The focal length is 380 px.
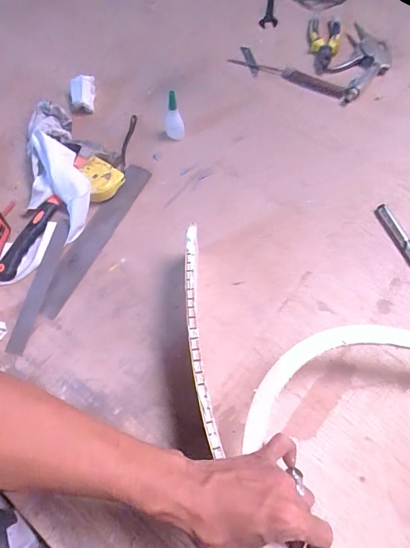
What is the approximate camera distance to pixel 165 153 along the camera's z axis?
0.645 meters

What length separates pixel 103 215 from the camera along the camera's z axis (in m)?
0.612

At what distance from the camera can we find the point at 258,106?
657 mm

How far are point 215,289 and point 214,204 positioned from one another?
0.138 meters

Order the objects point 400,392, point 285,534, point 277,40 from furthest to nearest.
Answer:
point 277,40 → point 400,392 → point 285,534

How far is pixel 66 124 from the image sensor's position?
63.9cm

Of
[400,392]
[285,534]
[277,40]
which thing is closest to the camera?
[285,534]

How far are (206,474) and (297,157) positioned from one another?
491mm

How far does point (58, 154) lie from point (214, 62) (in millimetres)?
336

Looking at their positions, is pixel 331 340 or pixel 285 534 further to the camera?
pixel 331 340

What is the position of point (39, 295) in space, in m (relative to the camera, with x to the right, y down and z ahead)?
(-0.239, 0.032, 0.546)

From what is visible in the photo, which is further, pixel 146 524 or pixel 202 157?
pixel 202 157

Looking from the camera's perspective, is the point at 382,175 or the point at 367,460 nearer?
the point at 367,460

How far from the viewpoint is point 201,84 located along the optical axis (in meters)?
0.672

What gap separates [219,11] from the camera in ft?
2.724

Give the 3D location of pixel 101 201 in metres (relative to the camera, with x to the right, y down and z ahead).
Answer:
(-0.166, -0.116, 0.606)

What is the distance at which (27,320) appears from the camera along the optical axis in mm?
530

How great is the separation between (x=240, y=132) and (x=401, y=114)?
287 mm

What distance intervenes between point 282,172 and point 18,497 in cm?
57.2

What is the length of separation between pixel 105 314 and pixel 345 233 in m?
0.380

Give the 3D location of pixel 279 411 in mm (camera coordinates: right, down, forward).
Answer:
(95, 176, 485)

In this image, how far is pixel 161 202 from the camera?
23.78 inches

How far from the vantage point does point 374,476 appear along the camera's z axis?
457 millimetres
